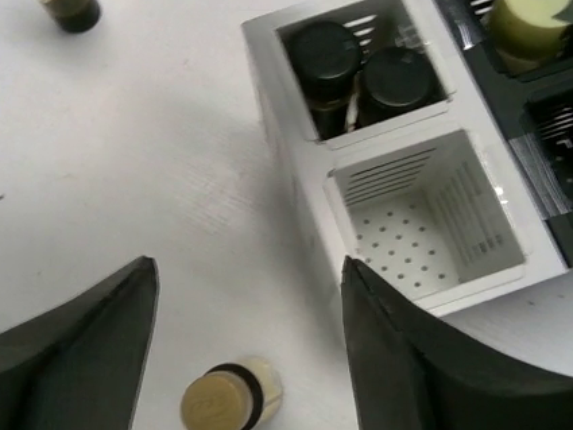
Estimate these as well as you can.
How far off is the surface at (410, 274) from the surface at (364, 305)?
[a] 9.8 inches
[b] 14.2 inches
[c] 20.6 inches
a
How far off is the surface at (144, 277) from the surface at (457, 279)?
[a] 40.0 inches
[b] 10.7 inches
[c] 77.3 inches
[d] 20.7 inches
b
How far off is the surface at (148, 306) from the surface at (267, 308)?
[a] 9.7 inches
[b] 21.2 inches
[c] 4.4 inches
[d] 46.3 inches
a
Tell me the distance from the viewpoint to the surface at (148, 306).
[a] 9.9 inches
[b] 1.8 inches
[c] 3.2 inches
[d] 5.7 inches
d
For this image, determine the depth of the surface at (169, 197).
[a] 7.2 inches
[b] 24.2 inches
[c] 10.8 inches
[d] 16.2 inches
d
